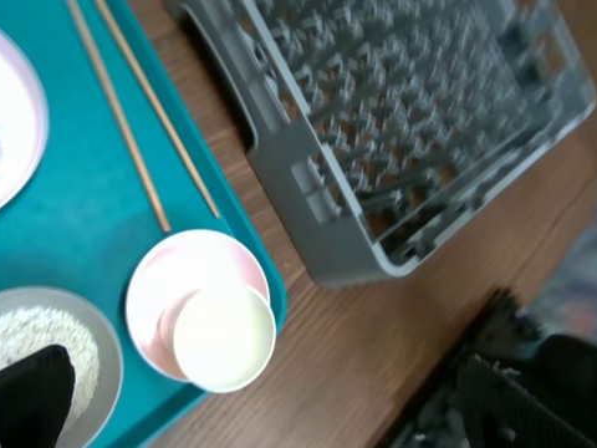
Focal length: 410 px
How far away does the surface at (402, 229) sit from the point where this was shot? 19.3in
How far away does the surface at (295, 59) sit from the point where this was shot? 17.6in
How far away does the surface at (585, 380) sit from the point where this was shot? 14.5in
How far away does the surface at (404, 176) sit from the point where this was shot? 19.9in
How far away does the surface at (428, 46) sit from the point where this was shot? 21.8in
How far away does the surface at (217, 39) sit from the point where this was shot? 14.5in
